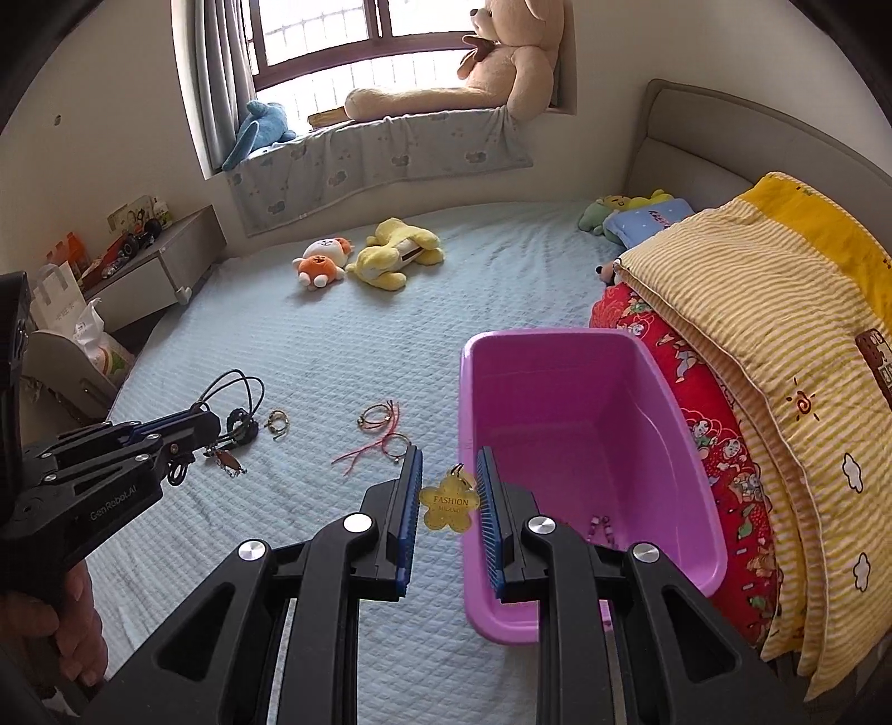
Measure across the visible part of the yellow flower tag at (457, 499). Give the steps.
True size ≈ 2.2 cm
Edge pixels: (425, 524), (476, 486)
Apparent size = √((476 - 425)² + (524 - 486)²) = 64 px
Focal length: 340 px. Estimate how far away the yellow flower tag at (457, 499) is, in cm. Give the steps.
Distance = focal length × true size / apparent size = 340 × 2.2 / 64 = 11.7 cm
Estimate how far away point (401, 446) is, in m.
0.548
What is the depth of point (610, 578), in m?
0.063
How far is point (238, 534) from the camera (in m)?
0.440
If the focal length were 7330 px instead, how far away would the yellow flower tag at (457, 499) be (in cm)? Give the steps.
Distance = focal length × true size / apparent size = 7330 × 2.2 / 64 = 252.0 cm
